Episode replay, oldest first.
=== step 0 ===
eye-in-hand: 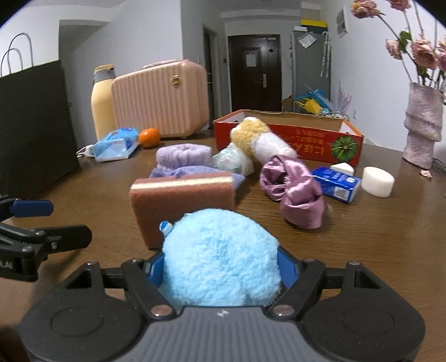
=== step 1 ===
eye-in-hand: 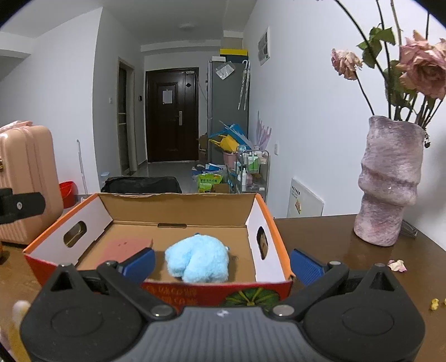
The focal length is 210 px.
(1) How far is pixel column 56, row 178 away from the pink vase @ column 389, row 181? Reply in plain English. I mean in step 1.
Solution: approx 65.5 cm
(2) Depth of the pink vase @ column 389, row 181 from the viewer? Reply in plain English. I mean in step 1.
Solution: Somewhere near 26.8 cm.
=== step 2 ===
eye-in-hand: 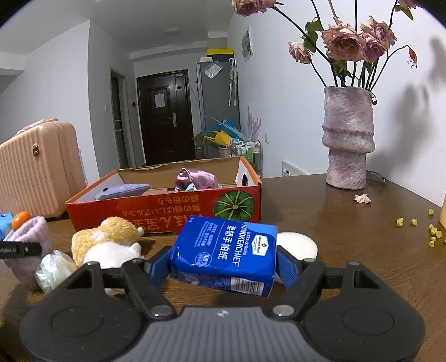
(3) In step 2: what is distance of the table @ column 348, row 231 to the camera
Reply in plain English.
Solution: 27.3 cm from the camera.
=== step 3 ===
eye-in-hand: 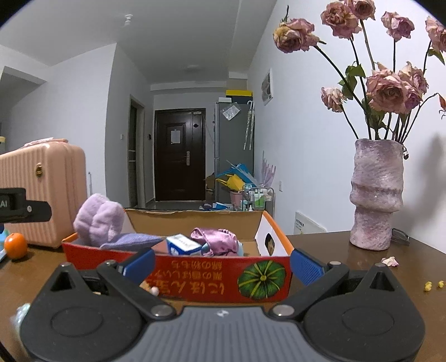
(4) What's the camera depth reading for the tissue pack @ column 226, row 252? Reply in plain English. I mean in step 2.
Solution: I'd say 12.2 cm.
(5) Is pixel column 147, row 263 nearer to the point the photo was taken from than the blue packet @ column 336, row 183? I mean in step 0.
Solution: yes
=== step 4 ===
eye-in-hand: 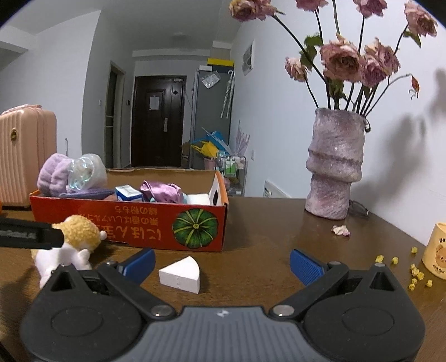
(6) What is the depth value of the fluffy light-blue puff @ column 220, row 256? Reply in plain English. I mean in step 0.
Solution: Somewhere near 11.1 cm.
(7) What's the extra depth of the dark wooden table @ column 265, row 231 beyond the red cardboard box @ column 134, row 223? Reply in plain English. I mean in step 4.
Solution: The gap is 9.8 cm.
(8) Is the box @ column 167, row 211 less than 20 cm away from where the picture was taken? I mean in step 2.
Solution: no
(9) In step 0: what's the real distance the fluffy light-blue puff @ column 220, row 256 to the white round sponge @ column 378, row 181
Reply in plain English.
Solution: That's roughly 29.6 cm.
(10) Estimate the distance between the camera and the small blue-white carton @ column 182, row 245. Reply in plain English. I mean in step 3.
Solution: 24.5 cm, roughly.
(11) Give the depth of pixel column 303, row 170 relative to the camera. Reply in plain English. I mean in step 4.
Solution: It's roughly 95.2 cm from the lens.
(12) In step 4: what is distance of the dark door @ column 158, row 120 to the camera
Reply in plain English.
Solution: Estimated at 415.1 cm.
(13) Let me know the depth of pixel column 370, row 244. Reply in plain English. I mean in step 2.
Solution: Depth: 23.4 cm.
